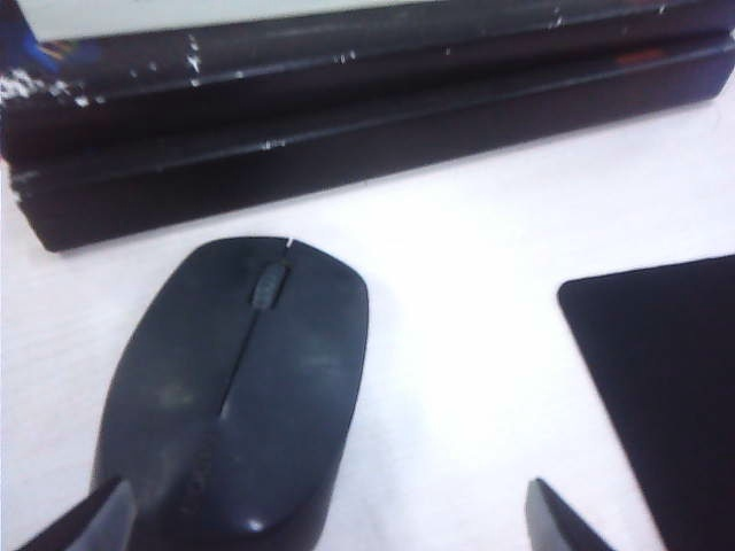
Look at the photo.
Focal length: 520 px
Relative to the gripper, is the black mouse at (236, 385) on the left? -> yes
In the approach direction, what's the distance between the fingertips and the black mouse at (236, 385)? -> 0.030 meters
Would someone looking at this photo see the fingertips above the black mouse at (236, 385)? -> no
